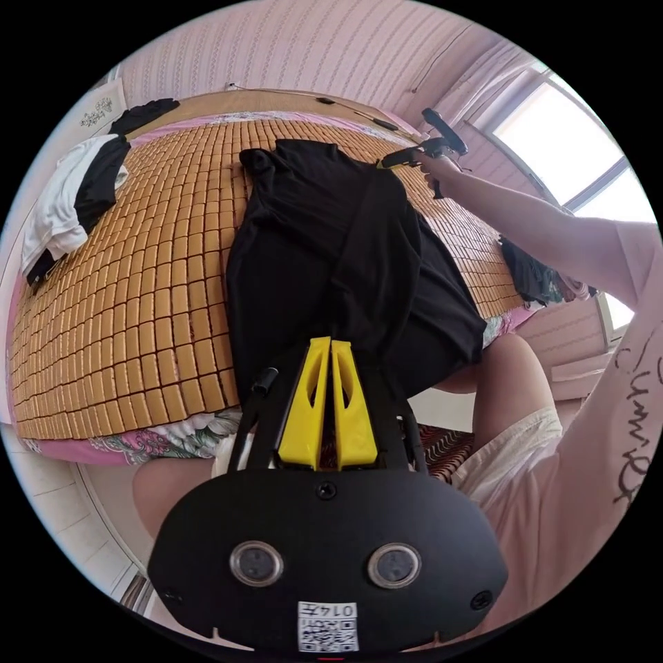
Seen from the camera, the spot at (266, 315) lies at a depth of 22.7 cm.
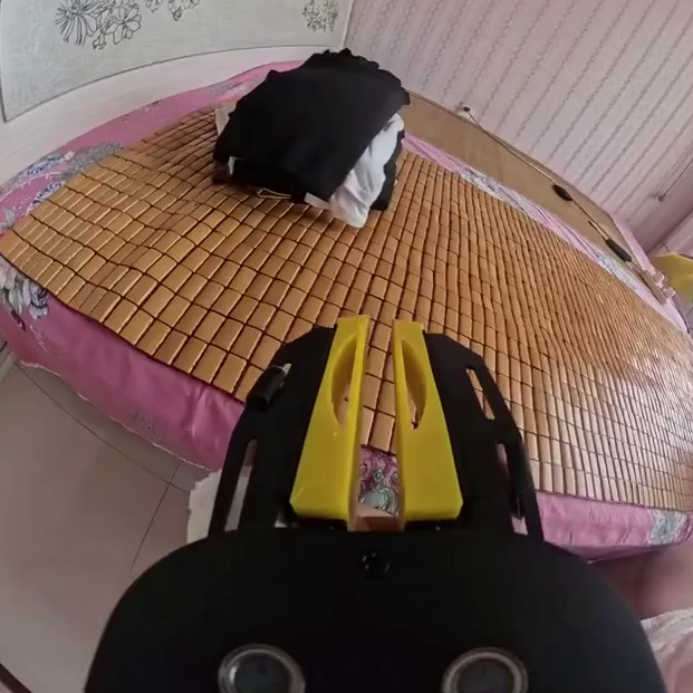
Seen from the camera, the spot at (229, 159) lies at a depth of 52.3 cm.
